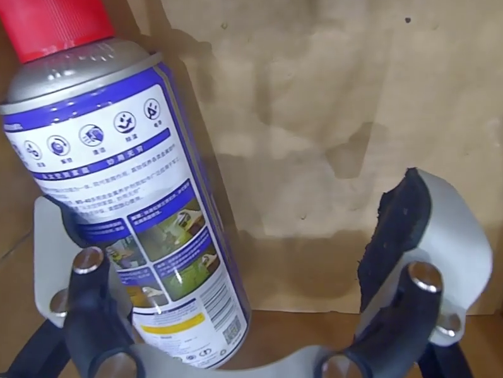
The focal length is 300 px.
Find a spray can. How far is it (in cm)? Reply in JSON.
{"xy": [92, 115], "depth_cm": 8.9}
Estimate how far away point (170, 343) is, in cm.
13.5
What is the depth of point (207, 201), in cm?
12.9
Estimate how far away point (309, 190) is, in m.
0.16
